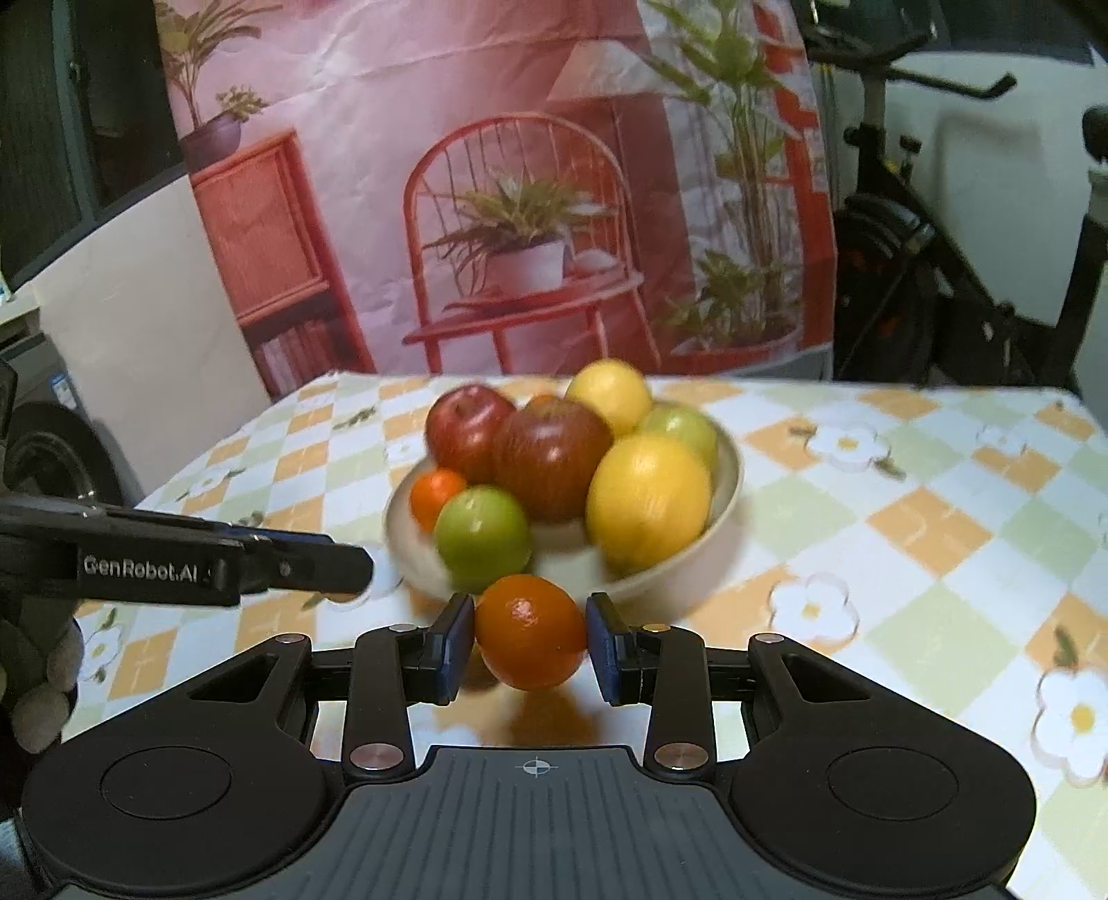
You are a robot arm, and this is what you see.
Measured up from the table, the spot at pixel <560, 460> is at 0.048m.
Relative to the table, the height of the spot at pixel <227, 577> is 0.101m.
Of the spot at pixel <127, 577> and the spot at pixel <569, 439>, the spot at pixel <569, 439> is lower.
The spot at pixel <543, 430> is 0.058m above the table.
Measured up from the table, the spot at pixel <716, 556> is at 0.000m.
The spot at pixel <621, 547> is 0.029m above the table.
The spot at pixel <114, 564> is 0.124m above the table.
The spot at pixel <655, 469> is 0.052m above the table.
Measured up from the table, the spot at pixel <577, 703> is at 0.000m.
